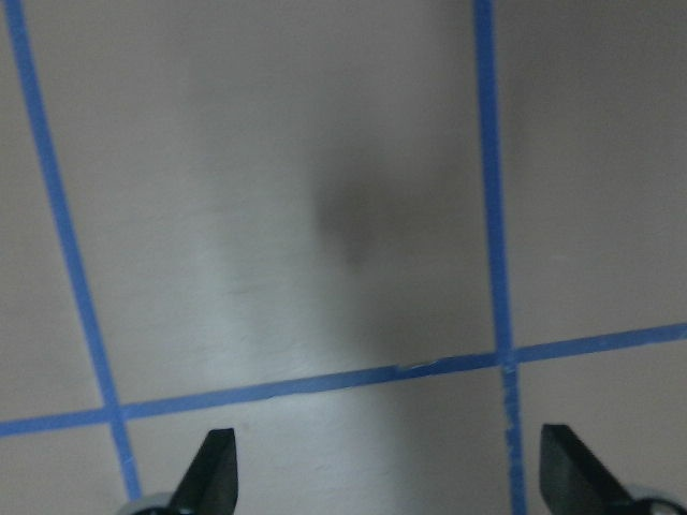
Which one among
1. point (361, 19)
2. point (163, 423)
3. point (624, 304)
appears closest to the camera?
point (361, 19)

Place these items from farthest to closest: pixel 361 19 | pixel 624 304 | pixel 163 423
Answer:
pixel 163 423
pixel 624 304
pixel 361 19

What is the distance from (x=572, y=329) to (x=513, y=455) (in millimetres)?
87

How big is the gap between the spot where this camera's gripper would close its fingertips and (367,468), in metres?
0.169

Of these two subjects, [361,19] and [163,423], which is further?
[163,423]

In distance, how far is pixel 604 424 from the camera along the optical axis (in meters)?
0.303

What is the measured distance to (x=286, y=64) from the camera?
0.861ft

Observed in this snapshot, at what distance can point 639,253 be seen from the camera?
28.1 centimetres

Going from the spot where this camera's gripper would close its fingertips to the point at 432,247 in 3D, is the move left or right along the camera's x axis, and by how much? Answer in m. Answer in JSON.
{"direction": "right", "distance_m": 0.036}

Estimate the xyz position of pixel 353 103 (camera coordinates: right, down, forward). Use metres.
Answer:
(0.004, -0.084, 0.267)

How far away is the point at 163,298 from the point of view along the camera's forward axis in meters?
0.292

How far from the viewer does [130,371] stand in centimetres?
30.2

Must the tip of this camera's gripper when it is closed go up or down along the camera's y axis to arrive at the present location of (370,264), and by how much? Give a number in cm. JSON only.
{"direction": "up", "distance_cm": 5.5}

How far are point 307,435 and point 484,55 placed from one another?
0.241m

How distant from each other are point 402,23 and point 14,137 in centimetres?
21.9

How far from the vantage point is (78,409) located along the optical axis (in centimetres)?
30.8

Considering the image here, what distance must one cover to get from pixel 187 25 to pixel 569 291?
0.837ft

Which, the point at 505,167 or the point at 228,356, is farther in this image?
the point at 228,356

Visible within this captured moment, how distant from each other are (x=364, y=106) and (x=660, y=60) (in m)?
0.156

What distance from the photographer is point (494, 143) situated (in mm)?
270

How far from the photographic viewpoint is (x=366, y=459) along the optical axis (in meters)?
0.311

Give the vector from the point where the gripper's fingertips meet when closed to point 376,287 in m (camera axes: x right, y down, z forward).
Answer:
(0.005, -0.042, 0.128)

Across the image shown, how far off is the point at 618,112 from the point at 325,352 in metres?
0.209

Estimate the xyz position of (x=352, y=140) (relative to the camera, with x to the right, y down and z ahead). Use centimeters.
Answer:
(0.3, -6.5, 27.1)

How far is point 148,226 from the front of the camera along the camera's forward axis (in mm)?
283

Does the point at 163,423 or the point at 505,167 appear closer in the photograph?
the point at 505,167

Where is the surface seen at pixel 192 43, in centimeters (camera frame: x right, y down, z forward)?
(-8.1, -11.4, 26.1)
